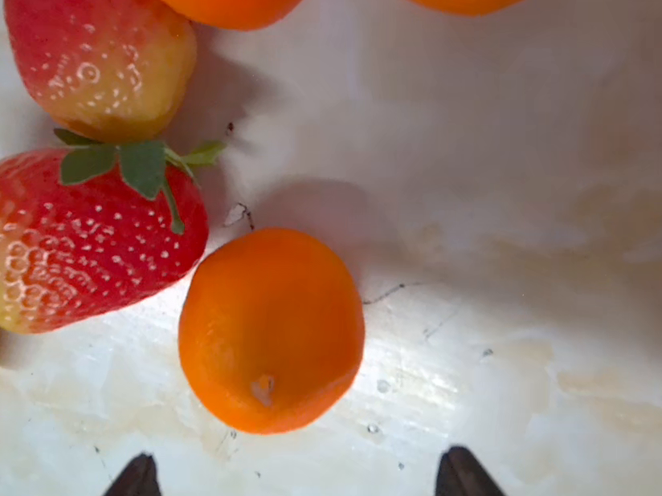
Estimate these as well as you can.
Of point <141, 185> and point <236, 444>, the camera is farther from point <236, 444>.
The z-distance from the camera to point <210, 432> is 159 millimeters.
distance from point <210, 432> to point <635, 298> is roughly 116 millimeters
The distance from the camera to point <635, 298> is 134 millimeters.
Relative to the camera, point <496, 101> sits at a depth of 125 millimeters.
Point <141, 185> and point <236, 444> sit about 82 millimeters from each other.
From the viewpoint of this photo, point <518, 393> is 144 millimeters away.
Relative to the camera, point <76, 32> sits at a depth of 102 millimeters.
